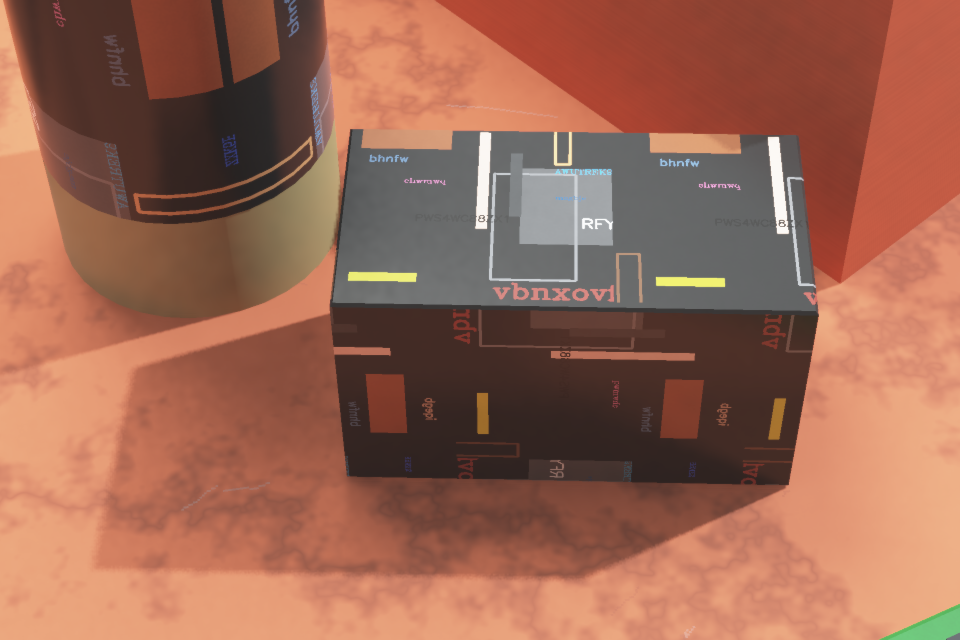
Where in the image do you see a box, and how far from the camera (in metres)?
[572, 306], 0.480 metres

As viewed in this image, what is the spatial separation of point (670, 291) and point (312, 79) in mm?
127

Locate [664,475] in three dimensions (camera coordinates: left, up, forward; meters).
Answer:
(-0.051, -0.043, 0.528)

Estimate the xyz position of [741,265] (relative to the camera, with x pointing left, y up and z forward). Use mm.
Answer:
(-67, 14, 489)

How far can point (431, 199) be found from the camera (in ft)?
1.660

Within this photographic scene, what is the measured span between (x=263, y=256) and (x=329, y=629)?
0.121 meters

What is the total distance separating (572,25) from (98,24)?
180mm

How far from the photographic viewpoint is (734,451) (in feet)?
1.704

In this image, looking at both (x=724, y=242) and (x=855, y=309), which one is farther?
(x=855, y=309)

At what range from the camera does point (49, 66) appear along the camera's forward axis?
514 millimetres

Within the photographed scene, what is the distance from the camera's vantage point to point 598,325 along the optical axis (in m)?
0.483

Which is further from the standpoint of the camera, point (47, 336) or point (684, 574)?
point (47, 336)

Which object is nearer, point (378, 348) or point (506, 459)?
point (378, 348)

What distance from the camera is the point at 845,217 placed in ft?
1.847

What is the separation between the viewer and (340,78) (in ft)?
2.124

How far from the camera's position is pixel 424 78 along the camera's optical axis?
0.647 metres

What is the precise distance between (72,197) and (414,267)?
0.122m

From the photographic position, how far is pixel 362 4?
2.210ft
